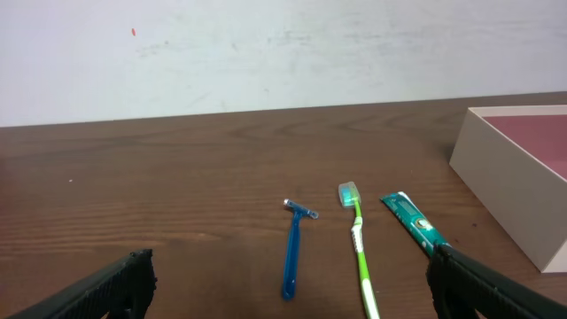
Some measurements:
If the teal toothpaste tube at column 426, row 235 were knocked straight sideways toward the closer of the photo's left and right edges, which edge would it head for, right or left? Right.
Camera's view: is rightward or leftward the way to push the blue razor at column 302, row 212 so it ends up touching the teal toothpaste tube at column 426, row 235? Rightward.
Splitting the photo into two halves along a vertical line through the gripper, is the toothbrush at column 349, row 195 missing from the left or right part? Left.
